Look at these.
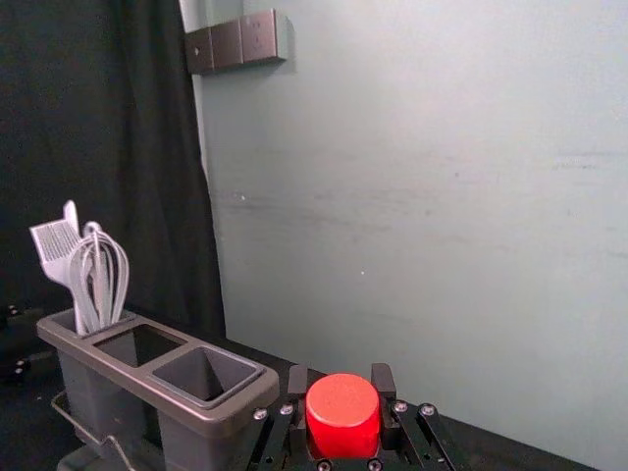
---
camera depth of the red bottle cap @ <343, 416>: 123 mm
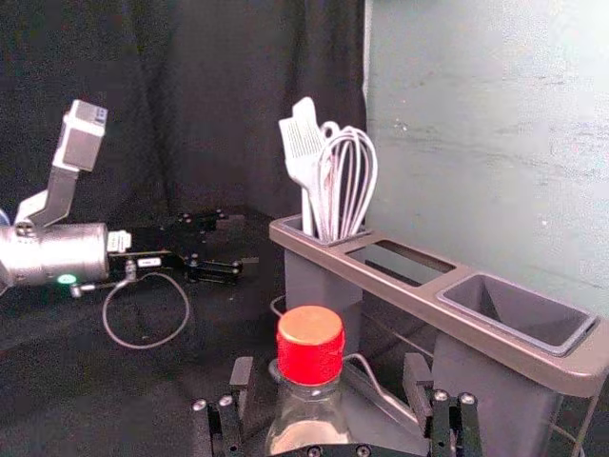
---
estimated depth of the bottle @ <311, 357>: 156 mm
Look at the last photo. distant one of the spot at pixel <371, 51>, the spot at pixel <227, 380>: the spot at pixel <371, 51>
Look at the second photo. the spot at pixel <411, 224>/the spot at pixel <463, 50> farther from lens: the spot at pixel <411, 224>
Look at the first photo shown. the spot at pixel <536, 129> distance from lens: 570 mm
